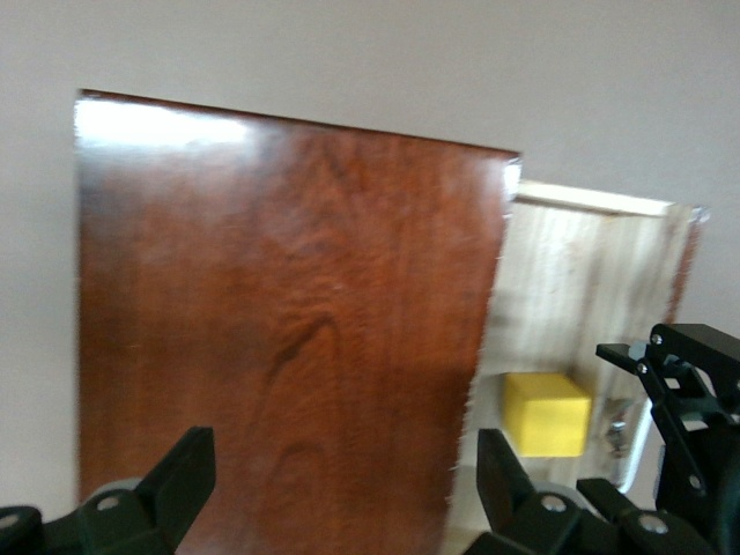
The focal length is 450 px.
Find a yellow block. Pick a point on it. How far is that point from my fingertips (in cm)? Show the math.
Where the fingertips would meet: pixel (345, 452), depth ~ 16.4 cm
Yellow block: pixel (546, 407), depth ~ 33.3 cm
Ahead = object depth - fingertip depth = 33.3 - 16.4 = 16.9 cm
Right of the fingertips ~ 13.9 cm
Down from the fingertips ~ 3.1 cm
Straight-line distance = sqrt(ahead**2 + right**2 + down**2) = sqrt(16.9**2 + 13.9**2 + 3.1**2) = 22.1 cm
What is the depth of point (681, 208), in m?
0.297
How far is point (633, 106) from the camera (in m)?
0.451
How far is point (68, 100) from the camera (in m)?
0.458
